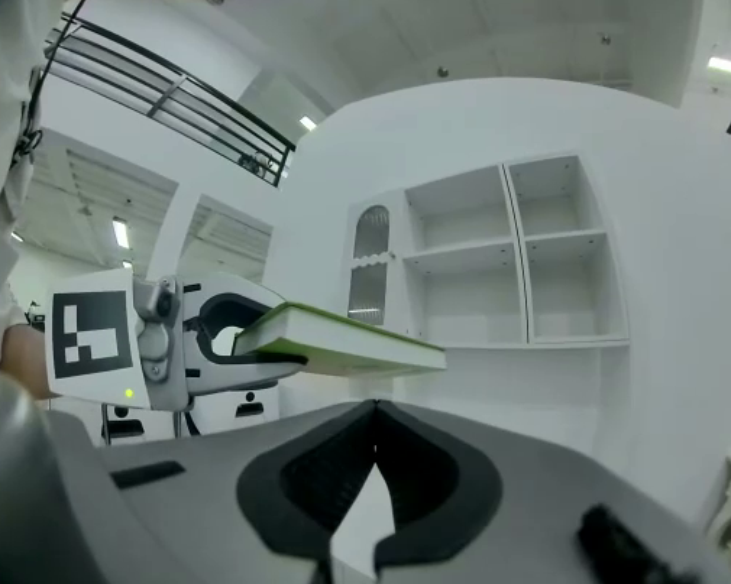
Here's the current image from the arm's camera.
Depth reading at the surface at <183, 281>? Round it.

16 centimeters

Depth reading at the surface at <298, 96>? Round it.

276 centimeters

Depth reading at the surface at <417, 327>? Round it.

87 centimeters

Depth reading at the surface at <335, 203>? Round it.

160 centimeters

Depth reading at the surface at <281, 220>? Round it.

212 centimeters

